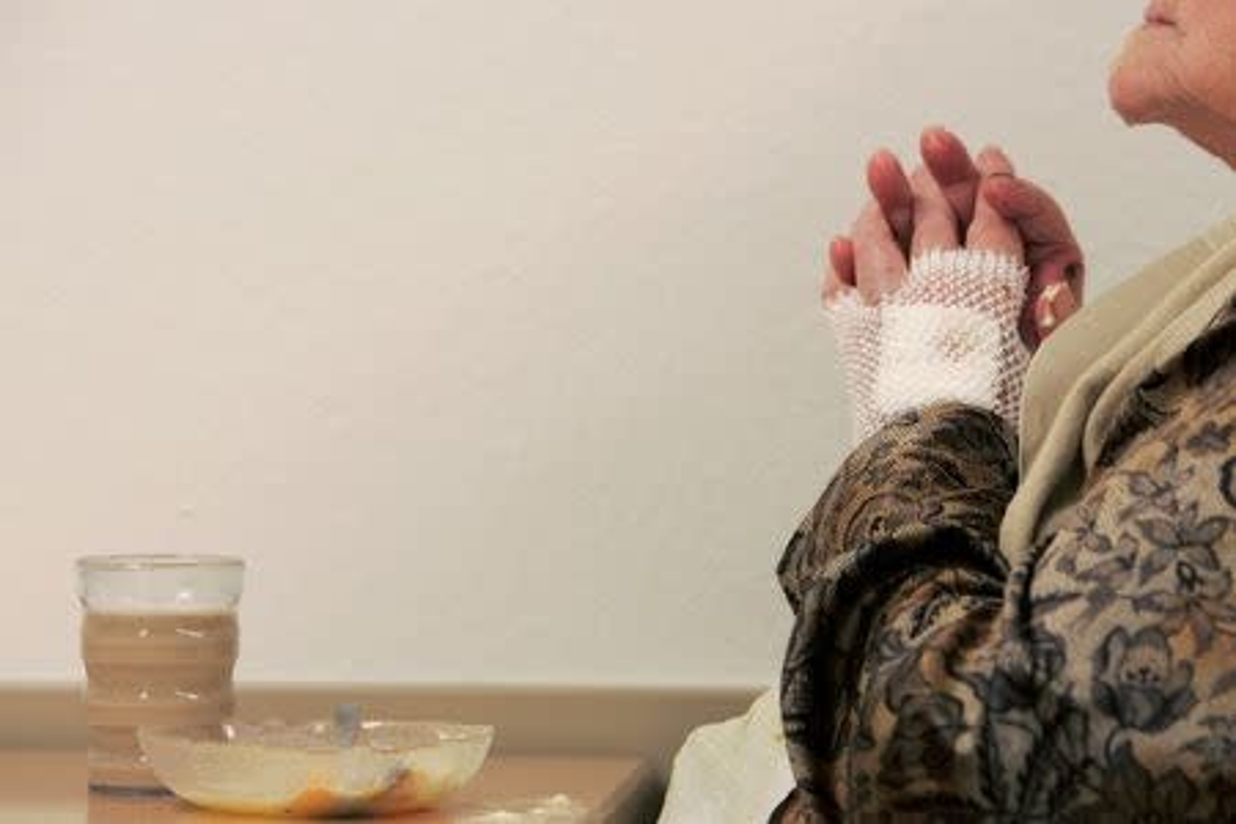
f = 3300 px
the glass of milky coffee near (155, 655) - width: 0.07 meters.
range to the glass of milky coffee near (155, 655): 1.51 meters.
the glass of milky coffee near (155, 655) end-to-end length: 0.11 meters.
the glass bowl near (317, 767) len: 0.14 meters.
